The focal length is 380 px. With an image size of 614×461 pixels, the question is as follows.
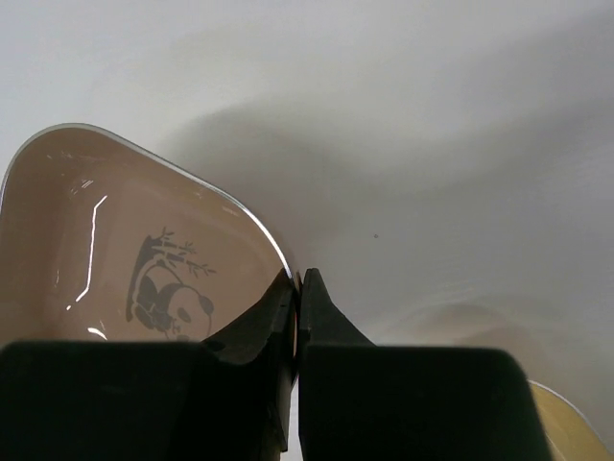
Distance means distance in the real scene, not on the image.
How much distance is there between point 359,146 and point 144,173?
0.359ft

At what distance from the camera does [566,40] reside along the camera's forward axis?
0.18m

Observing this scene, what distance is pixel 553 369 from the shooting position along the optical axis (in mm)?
202

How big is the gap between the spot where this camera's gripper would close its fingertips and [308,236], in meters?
0.07

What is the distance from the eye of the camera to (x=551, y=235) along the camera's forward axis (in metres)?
0.20

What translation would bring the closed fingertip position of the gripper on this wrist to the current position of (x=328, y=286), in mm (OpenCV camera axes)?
(13, 15, 68)

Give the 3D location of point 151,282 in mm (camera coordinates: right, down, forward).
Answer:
(-78, 26, 179)

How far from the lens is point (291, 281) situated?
0.400 feet

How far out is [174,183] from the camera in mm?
171

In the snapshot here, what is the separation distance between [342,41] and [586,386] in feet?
0.74

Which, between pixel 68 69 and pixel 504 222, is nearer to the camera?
pixel 504 222

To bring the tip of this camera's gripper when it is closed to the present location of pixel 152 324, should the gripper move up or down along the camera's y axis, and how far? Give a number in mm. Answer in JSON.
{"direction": "down", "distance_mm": 28}

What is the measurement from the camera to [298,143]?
210 mm

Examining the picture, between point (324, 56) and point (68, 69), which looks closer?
point (324, 56)

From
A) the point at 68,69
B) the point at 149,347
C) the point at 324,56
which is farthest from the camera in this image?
the point at 68,69

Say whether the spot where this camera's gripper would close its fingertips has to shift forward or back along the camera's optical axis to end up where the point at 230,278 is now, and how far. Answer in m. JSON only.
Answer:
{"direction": "forward", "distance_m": 0.021}

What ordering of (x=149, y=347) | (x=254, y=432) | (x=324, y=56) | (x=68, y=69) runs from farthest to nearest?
(x=68, y=69) → (x=324, y=56) → (x=254, y=432) → (x=149, y=347)

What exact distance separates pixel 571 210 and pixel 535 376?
3.59 inches

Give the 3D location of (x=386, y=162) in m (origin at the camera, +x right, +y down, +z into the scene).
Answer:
(0.038, -0.035, 0.204)

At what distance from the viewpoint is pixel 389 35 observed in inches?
7.74

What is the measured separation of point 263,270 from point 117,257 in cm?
7.4

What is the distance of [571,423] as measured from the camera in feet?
0.62

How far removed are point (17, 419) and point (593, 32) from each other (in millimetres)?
246

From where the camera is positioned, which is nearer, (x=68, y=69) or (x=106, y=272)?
(x=106, y=272)

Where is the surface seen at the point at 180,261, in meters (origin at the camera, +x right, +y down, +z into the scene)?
(-0.062, 0.016, 0.174)

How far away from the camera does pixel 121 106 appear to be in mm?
225

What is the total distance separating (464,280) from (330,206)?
0.08m
